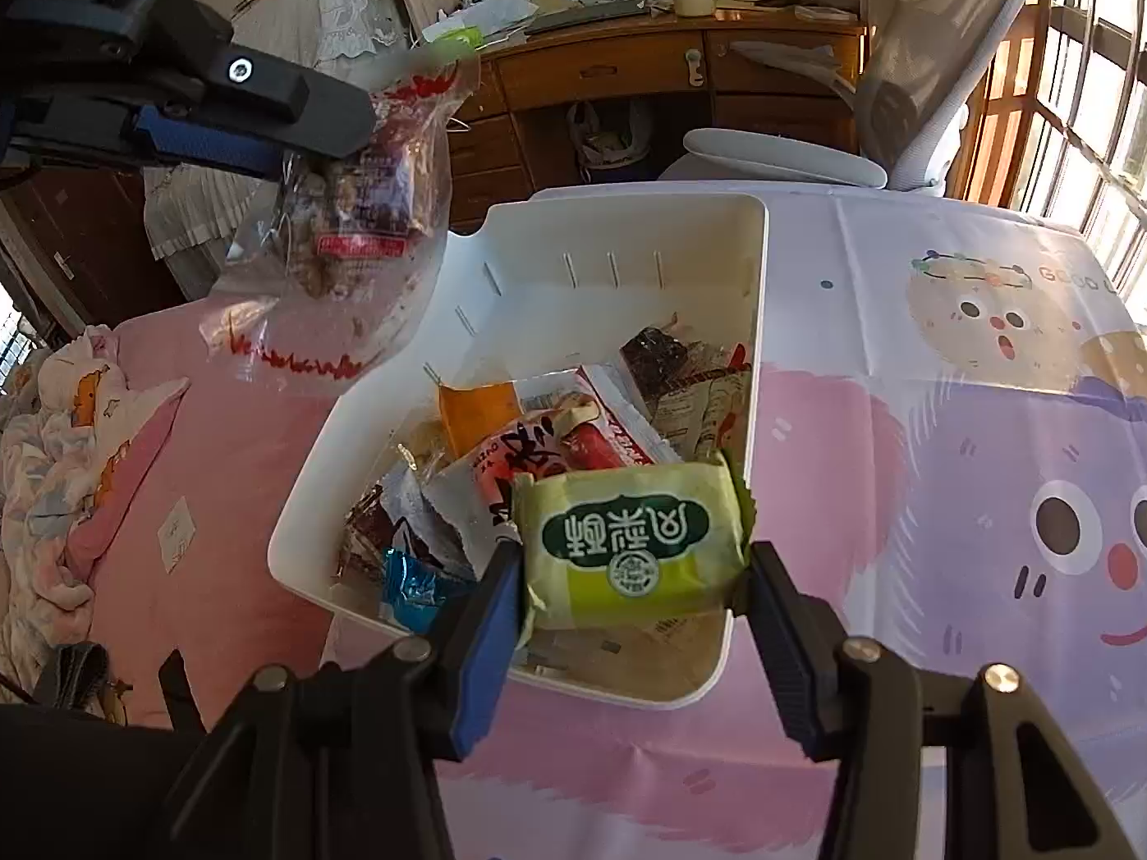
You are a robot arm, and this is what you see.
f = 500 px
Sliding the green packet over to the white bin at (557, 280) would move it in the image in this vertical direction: up.
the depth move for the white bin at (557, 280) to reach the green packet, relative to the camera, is closer
